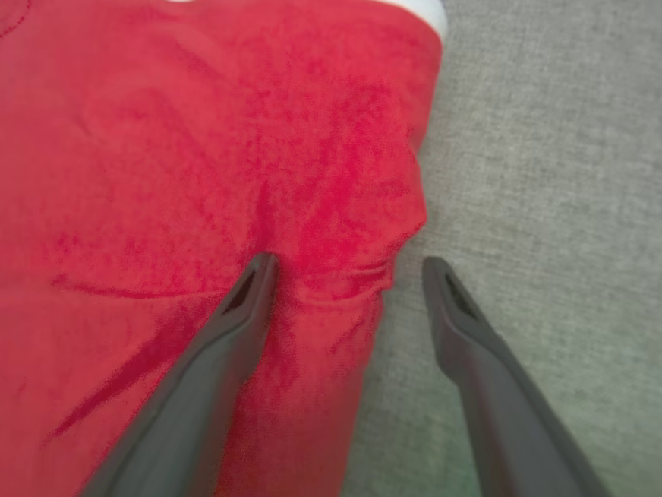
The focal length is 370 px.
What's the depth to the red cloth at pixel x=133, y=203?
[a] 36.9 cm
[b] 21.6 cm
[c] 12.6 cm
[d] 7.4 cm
c
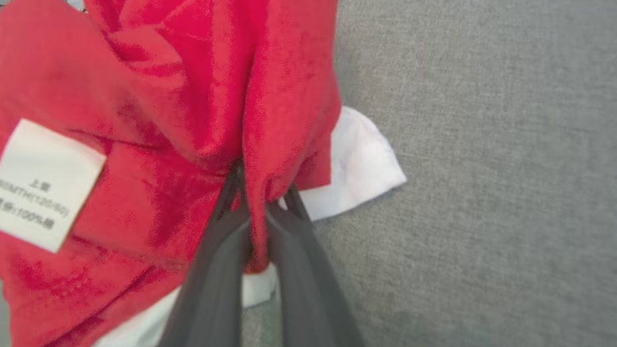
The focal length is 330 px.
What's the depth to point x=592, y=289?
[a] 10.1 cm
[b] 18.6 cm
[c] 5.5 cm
a
